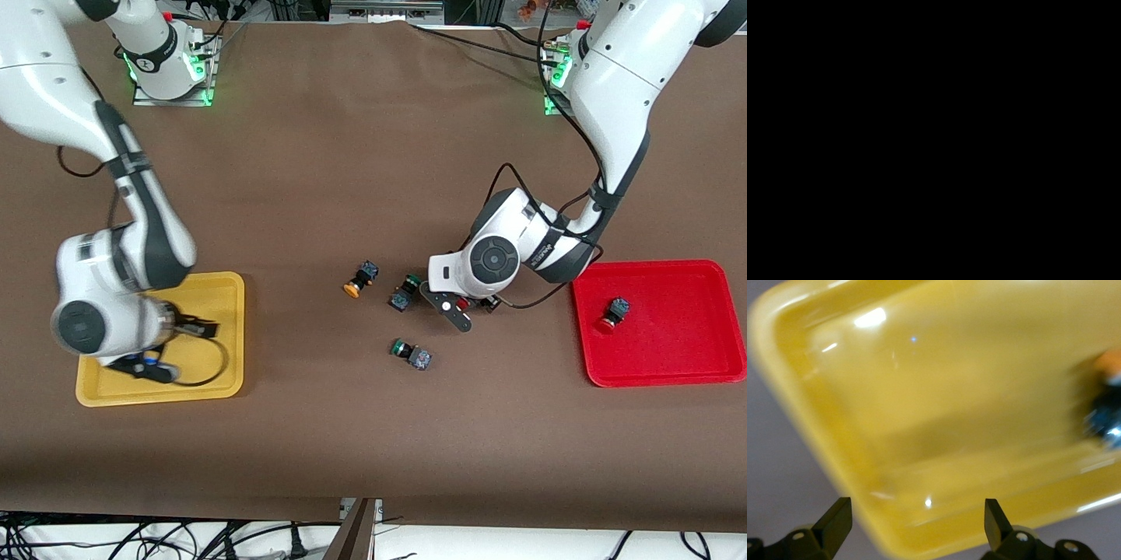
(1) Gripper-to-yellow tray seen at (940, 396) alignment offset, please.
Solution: right: 2 centimetres; up: 8 centimetres
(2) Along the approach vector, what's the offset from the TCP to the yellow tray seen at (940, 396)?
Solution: 4 centimetres
